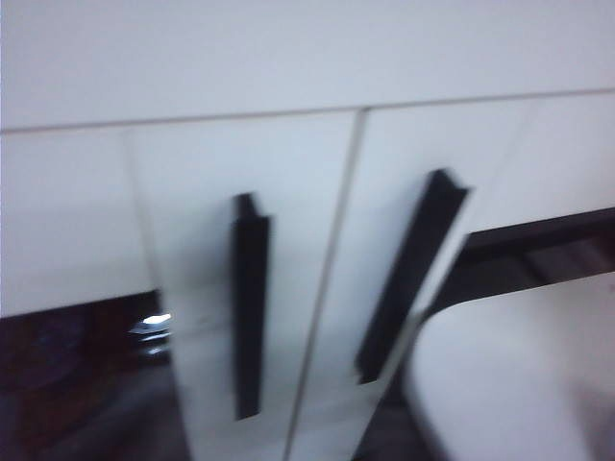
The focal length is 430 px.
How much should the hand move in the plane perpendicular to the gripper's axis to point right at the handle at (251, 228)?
left by 1.0 centimetres, then up by 1.8 centimetres
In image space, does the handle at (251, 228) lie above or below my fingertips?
above
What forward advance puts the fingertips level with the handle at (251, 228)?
around 4.8 centimetres
